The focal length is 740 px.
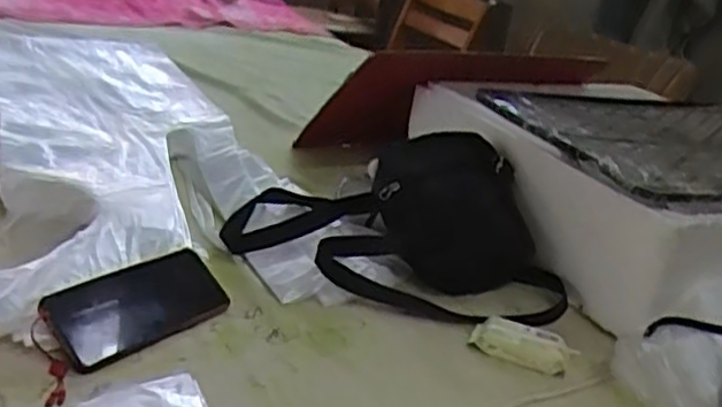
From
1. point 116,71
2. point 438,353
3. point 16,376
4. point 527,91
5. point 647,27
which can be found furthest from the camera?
point 647,27

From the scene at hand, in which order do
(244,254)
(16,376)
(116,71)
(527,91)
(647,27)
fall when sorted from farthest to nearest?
(647,27), (116,71), (527,91), (244,254), (16,376)

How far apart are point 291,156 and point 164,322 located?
50.7 centimetres

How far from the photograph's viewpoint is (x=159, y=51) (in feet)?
4.269

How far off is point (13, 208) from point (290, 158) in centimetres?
44.9

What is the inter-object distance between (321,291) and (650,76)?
117.1cm

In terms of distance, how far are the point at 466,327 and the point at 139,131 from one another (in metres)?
0.530

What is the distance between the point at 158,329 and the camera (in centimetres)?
68.7

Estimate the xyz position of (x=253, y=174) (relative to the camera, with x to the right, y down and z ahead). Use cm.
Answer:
(-14.1, -3.8, 96.6)

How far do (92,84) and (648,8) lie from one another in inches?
66.58

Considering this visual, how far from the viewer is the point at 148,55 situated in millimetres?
1277

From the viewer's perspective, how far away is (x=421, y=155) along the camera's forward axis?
85.2cm

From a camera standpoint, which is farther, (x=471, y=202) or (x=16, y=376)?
(x=471, y=202)

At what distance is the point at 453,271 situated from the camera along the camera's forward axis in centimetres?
81.8

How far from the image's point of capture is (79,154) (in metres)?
0.903

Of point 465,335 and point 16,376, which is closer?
point 16,376

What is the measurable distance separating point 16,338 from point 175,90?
24.62 inches

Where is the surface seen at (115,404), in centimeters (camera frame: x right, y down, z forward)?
(-18.3, 15.0, 55.1)

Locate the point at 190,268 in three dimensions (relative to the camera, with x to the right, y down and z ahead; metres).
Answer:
(-0.174, 0.066, 0.750)

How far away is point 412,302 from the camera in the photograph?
79.0 centimetres

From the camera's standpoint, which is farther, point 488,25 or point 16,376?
point 488,25

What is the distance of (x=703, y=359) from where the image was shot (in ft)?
2.302

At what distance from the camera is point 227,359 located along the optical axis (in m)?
0.659
